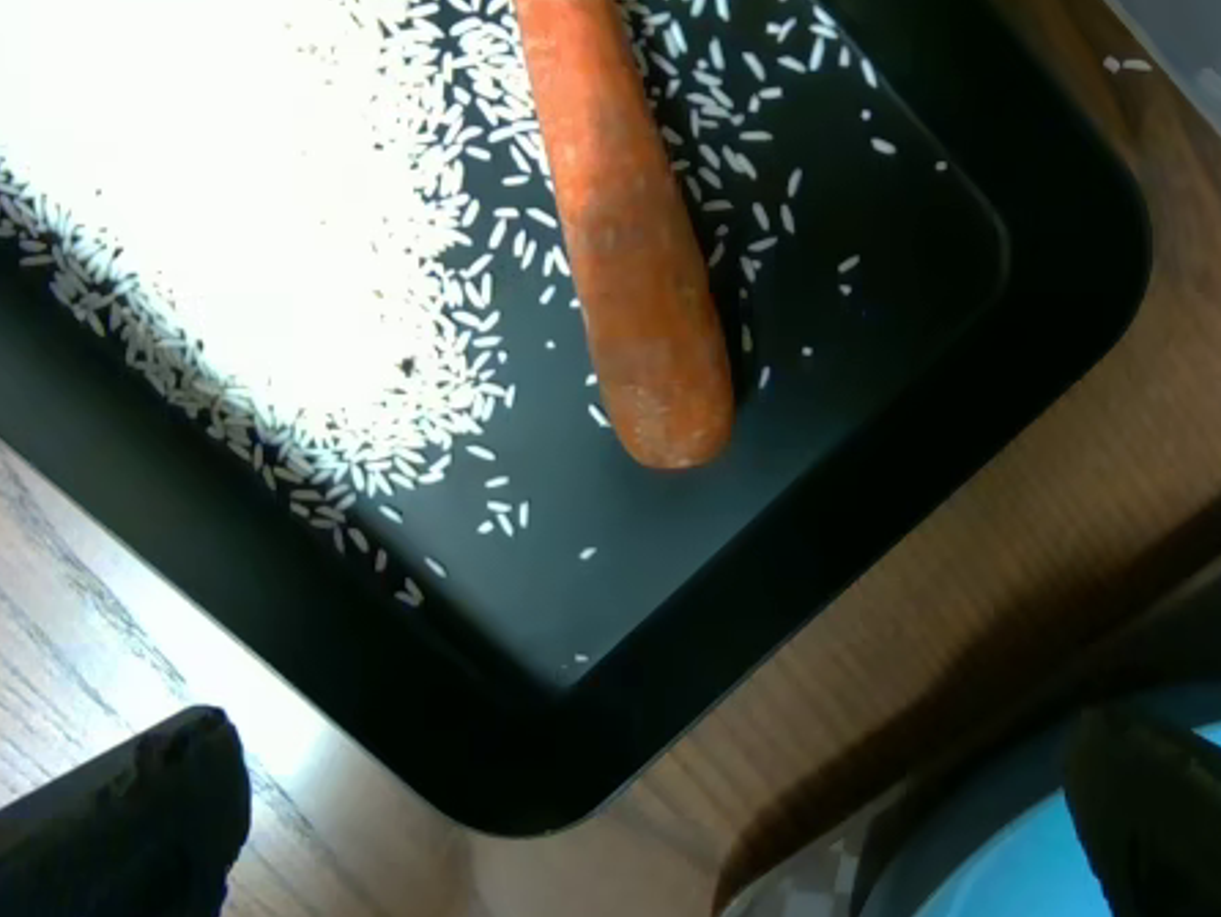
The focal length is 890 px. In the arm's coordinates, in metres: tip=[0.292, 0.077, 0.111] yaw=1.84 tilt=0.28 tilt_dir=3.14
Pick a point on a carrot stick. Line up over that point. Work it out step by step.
Carrot stick: pixel (652, 324)
Spot straight below the gripper: (608, 485)
Gap right in the picture ~ 0.008 m
Gap up in the picture ~ 0.039 m
Picture right, in the arm's axes = (cos(yaw), sin(yaw)) = (cos(1.84), sin(1.84)) = (-0.266, 0.964)
Picture up, in the arm's axes = (-sin(yaw), cos(yaw)) = (-0.964, -0.266)
Move = gap right * picture right + gap up * picture up = 0.008 * (-0.266, 0.964) + 0.039 * (-0.964, -0.266) = (-0.040, -0.003) m
New position = tip + move = (0.292, 0.077) + (-0.040, -0.003) = (0.252, 0.074) m
Length of the move = sqrt((-0.040)**2 + (-0.003)**2) = 0.040 m
Lined up already (within 0.02 m)? 0.040 >= 0.02, so no
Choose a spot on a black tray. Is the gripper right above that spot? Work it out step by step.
Black tray: pixel (513, 740)
Spot straight below the gripper: (608, 485)
Gap right in the picture ~ -0.023 m
Gap up in the picture ~ -0.062 m
Picture right, in the arm's axes = (cos(yaw), sin(yaw)) = (cos(1.84), sin(1.84)) = (-0.266, 0.964)
Picture up, in the arm's axes = (-sin(yaw), cos(yaw)) = (-0.964, -0.266)
Move = gap right * picture right + gap up * picture up = -0.023 * (-0.266, 0.964) + (-0.062) * (-0.964, -0.266) = (0.066, -0.006) m
New position = tip + move = (0.292, 0.077) + (0.066, -0.006) = (0.358, 0.071) m
Length of the move = sqrt(0.066**2 + (-0.006)**2) = 0.066 m
Lined up (within 0.02 m)? 0.066 >= 0.02, so no
